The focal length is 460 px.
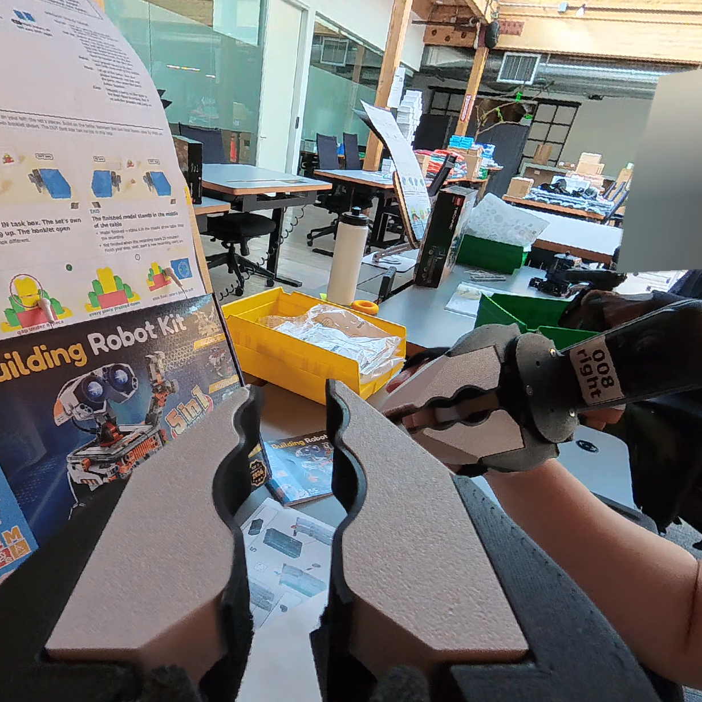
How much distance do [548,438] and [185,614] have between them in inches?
10.75

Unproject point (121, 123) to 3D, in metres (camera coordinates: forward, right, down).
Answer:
(0.510, -0.248, -0.232)

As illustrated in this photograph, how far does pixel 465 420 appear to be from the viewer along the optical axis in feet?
0.938

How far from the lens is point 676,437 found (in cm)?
115.4

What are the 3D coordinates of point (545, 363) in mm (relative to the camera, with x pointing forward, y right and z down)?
(314, 121, 14)

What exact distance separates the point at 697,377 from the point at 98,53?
23.59 inches

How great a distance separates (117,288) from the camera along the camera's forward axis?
490 millimetres

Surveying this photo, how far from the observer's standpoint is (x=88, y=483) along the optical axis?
345mm

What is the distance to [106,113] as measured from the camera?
497 millimetres

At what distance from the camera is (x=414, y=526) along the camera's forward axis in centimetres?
8.0

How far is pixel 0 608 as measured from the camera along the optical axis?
0.189 ft

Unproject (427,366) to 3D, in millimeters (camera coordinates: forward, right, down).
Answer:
(267, 41, 13)

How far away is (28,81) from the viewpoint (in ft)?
1.411

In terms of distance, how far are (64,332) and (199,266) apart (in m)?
0.267

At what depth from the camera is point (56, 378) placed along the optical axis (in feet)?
1.128

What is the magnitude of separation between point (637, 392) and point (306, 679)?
299mm

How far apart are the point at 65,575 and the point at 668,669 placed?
518 mm
